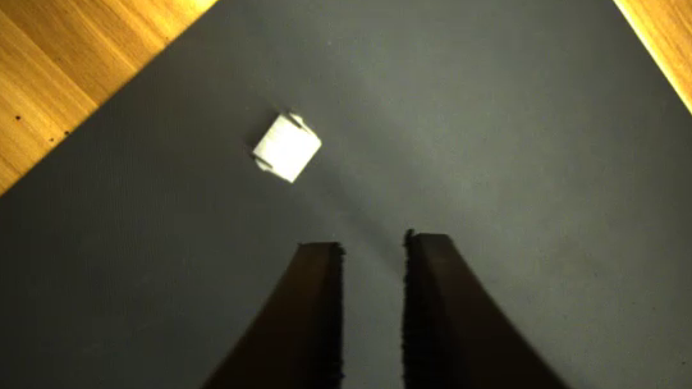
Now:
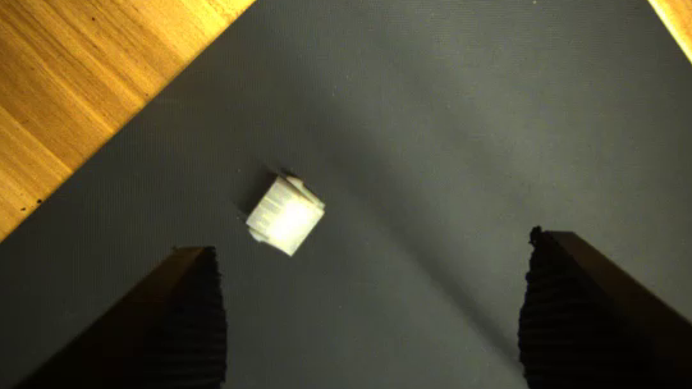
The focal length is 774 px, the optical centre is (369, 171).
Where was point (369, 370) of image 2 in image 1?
[358, 290]
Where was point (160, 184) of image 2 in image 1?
[176, 120]
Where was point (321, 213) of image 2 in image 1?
[319, 144]
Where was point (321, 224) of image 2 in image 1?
[318, 155]
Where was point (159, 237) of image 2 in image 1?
[173, 167]
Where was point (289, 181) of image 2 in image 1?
[291, 116]
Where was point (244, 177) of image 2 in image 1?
[251, 114]
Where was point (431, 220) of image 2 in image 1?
[415, 156]
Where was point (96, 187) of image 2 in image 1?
[118, 121]
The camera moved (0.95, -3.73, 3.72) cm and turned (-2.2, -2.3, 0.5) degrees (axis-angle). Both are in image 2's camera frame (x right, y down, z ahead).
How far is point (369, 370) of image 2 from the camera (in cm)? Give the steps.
Same point in image 1: (358, 290)
Lens distortion: small
Corrected for the turn = (358, 290) rotated by (2.2, 2.3, -0.5) degrees = (390, 260)
Parallax in y = 260 - 370 = -110 px
Pixels from centre = 260 - 171 = 89 px
Depth = (focal length * move down - pixels from centre * move ahead) / parallax = (774 * (-3.73) - 89 * 3.72) / (-110) = (-2887.02 - 331.08) / (-110) = -3218.1 / (-110) = 29.3 cm
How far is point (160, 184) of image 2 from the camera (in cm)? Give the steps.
Same point in image 1: (176, 120)
Lens distortion: small
Corrected for the turn = (176, 120) rotated by (2.2, 2.3, -0.5) degrees = (208, 92)
Parallax in y = 92 - 184 = -92 px
Pixels from centre = 92 - 171 = -79 px
Depth = (focal length * move down - pixels from centre * move ahead) / parallax = (774 * (-3.73) - (-79) * 3.72) / (-92) = (-2887.02 - (-293.88)) / (-92) = -2593.14 / (-92) = 28.2 cm
